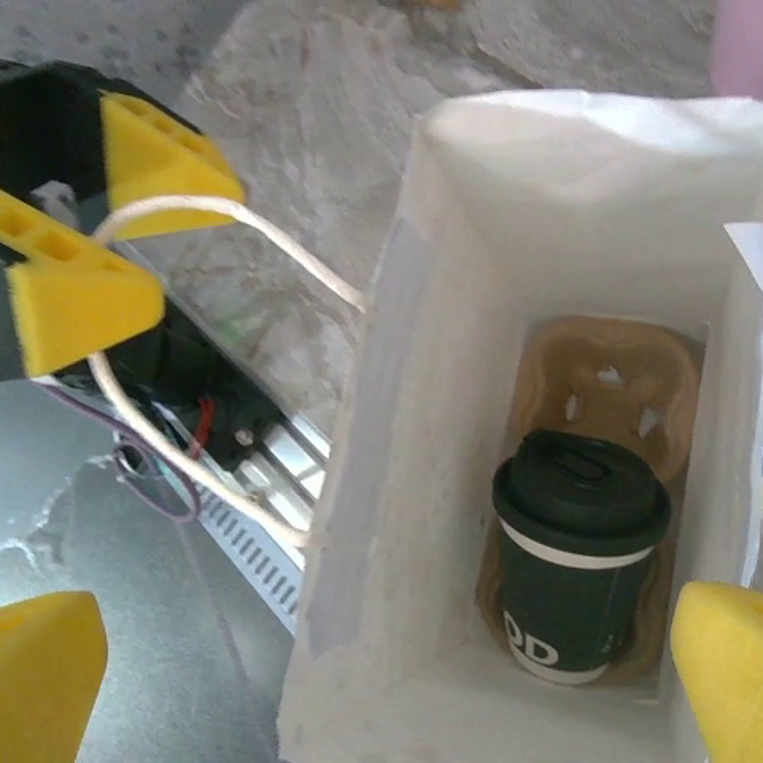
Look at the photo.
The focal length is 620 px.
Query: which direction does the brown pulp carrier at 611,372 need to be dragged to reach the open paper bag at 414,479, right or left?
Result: Left.
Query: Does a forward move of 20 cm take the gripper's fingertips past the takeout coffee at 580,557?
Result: Yes.
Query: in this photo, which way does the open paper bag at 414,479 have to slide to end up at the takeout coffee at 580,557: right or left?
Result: Right.
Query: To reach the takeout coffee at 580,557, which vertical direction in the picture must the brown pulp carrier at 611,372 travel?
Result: Down.
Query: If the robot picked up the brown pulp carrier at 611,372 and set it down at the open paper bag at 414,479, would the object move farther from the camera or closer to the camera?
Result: Closer.
